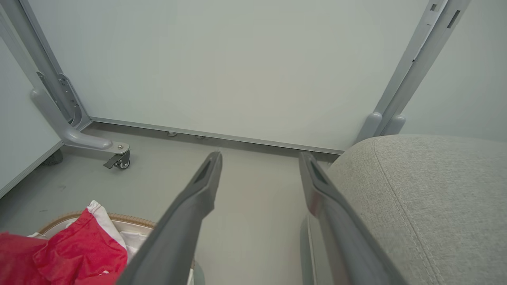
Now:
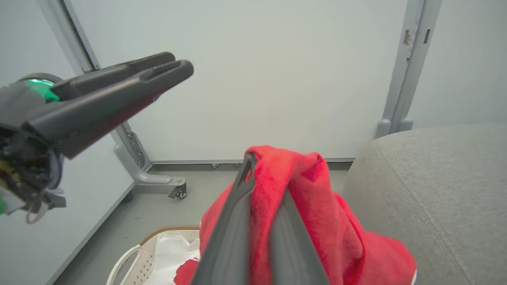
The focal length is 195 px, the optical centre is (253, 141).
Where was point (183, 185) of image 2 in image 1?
[126, 153]
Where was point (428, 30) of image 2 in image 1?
[458, 11]
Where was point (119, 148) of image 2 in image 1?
[38, 95]
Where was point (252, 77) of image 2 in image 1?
[228, 27]
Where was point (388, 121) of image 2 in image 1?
[379, 115]
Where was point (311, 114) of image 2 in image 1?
[295, 91]
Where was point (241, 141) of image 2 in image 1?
[205, 110]
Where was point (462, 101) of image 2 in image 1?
[462, 108]
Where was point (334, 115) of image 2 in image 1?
[320, 97]
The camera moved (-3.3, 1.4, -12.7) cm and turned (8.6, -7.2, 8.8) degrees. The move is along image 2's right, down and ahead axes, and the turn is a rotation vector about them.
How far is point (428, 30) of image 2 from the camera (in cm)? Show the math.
Same point in image 1: (458, 11)
Lens distortion: too large to triangulate
Depth ≈ 49.0 cm
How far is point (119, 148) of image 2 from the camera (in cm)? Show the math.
Same point in image 1: (38, 95)
Lens distortion: too large to triangulate
Depth ≈ 68.3 cm
